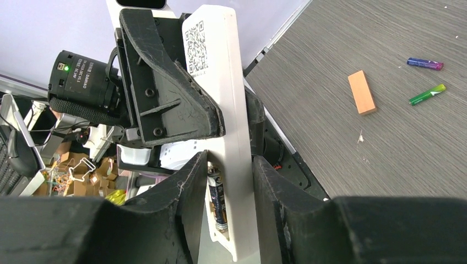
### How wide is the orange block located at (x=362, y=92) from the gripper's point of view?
2.6 cm or so.

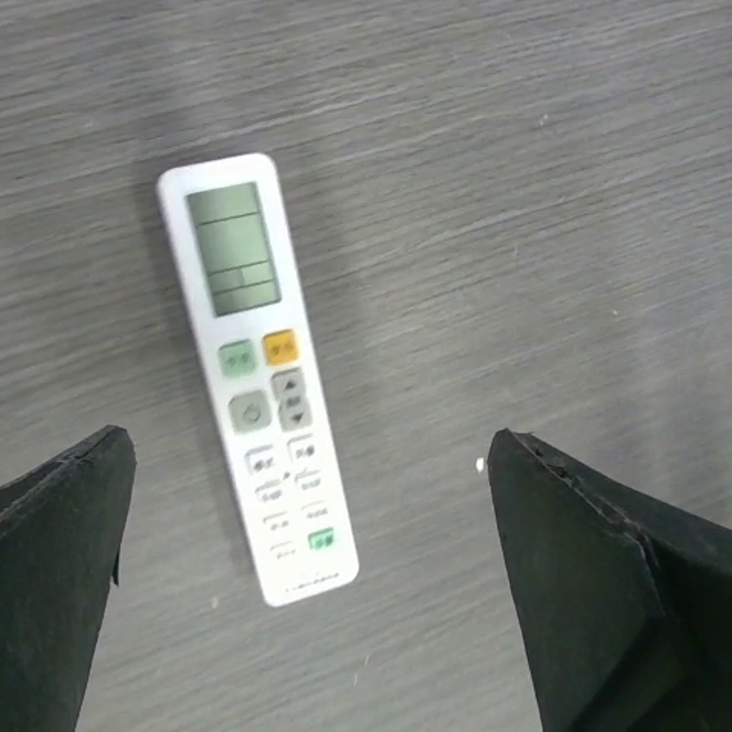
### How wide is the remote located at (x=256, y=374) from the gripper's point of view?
3.6 cm or so.

